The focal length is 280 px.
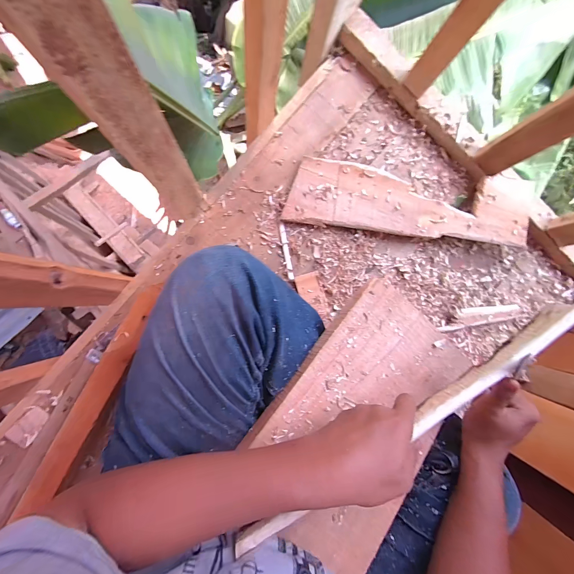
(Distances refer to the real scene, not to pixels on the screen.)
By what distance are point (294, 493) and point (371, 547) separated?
0.651 feet

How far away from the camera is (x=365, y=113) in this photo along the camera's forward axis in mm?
543

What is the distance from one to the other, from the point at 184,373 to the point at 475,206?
1.904 feet

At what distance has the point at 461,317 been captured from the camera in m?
0.544

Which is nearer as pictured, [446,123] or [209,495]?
[209,495]

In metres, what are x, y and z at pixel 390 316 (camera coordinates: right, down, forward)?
(0.140, 0.039, 0.376)

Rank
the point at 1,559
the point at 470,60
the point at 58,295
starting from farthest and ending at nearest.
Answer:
the point at 470,60 → the point at 58,295 → the point at 1,559

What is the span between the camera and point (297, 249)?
524mm

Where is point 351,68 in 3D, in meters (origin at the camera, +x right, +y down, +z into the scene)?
(0.125, -0.421, 0.534)

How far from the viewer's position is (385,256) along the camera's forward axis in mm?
543

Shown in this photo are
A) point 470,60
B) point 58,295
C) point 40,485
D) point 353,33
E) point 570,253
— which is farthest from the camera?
point 470,60

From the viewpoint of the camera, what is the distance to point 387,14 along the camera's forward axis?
103.6 centimetres

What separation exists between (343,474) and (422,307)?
414 mm

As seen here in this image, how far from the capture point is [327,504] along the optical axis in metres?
0.219

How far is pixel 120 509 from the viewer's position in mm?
212

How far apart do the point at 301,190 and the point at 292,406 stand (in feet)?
1.212

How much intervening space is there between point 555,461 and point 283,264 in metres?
0.562

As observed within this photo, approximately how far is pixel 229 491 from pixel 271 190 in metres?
0.455

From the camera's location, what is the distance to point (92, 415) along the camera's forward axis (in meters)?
0.450

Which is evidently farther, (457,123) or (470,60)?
(470,60)

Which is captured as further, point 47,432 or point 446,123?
point 446,123

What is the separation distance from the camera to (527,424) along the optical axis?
0.327 metres

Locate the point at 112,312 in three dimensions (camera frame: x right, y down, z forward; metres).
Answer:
(-0.307, 0.045, 0.486)
